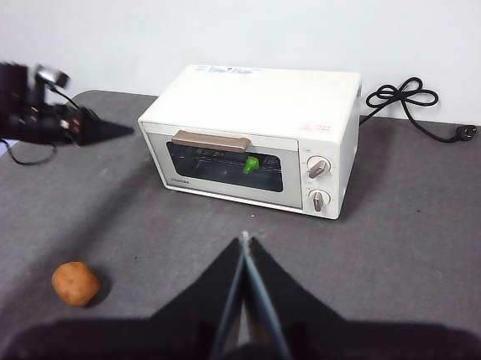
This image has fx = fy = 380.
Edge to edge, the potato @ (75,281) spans 3.1 inches.
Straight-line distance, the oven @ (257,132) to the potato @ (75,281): 15.0 inches.
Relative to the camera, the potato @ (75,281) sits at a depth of 24.3 inches.
